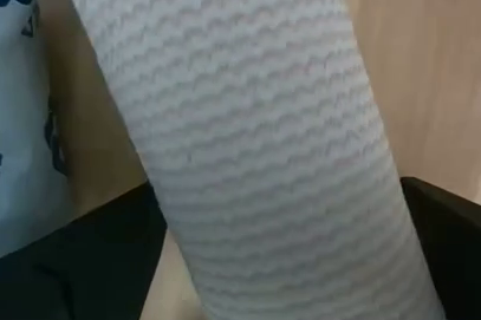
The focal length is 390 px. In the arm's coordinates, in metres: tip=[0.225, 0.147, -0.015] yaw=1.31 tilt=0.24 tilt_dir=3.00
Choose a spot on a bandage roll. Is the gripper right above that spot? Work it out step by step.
Bandage roll: pixel (247, 124)
Spot straight below the gripper: (292, 199)
Gap right in the image: about -0.011 m
Gap up in the image: about 0.025 m
Image right, in the arm's axes = (cos(yaw), sin(yaw)) = (cos(1.31), sin(1.31)) = (0.258, 0.966)
Image up, in the arm's axes = (-sin(yaw), cos(yaw)) = (-0.966, 0.258)
Move = gap right * image right + gap up * image up = -0.011 * (0.258, 0.966) + 0.025 * (-0.966, 0.258) = (-0.027, -0.004) m
Goal = tip + move = (0.225, 0.147) + (-0.027, -0.004) = (0.198, 0.143) m
Distance to move = sqrt((-0.027)^2 + (-0.004)^2) = 0.027 m
Lined up (within 0.02 m)? 0.027 >= 0.02, so no
